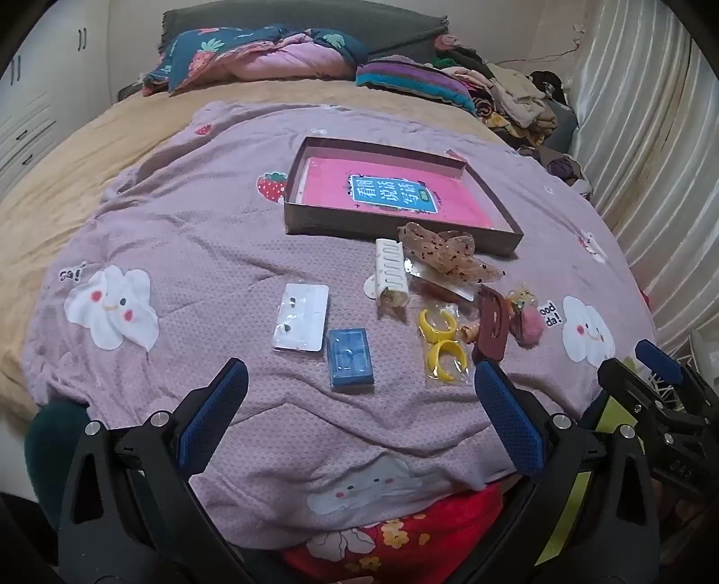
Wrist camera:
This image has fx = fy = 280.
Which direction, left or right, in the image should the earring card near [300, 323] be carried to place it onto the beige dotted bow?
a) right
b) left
a

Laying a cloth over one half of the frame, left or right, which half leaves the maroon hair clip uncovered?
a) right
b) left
b

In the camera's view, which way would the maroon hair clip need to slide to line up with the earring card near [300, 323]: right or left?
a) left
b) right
a

